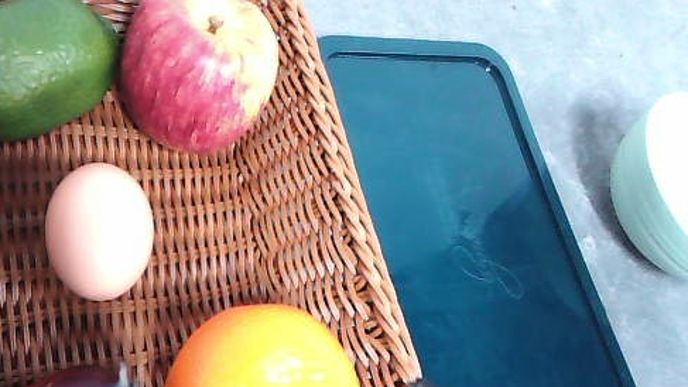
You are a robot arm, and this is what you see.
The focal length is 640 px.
Depth estimate for the pale egg at [99, 226], please. Report lengths in inches. That's 10.2 inches.
What's the minimum gripper opening that fits around the pale egg at [99, 226]? Report lengths in inches. Probably around 1.7 inches.
Which has the larger depth value, the red apple at [199, 45] or the basket? The basket, by depth.
